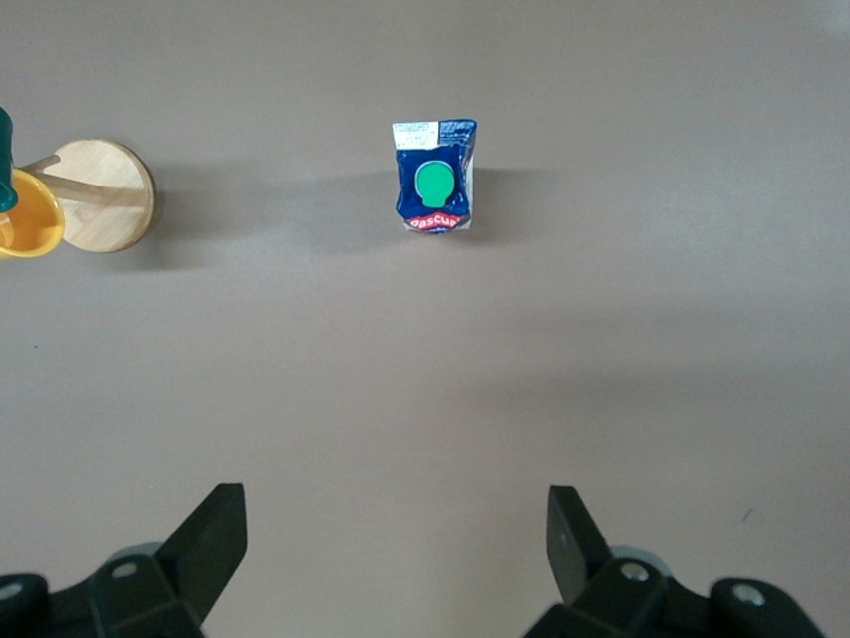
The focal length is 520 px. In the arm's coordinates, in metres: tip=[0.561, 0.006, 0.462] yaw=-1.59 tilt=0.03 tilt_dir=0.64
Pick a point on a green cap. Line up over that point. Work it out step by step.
Green cap: at (434, 176)
Spot straight below the gripper: (428, 351)
Error right in the image: about 0.013 m
Error up in the image: about 0.166 m
Image right, in the arm's axes = (cos(yaw), sin(yaw)) = (cos(-1.59), sin(-1.59)) = (-0.019, -1.000)
Image up, in the arm's axes = (-sin(yaw), cos(yaw)) = (1.000, -0.019)
Move = error right * image right + error up * image up = 0.013 * (-0.019, -1.000) + 0.166 * (1.000, -0.019) = (0.166, -0.016) m
New position = tip + move = (0.561, 0.006) + (0.166, -0.016) = (0.727, -0.010) m
Distance to move = sqrt(0.166^2 + (-0.016)^2) = 0.167 m
Lined up to begin with (within 0.02 m)? 0.167 >= 0.02, so no
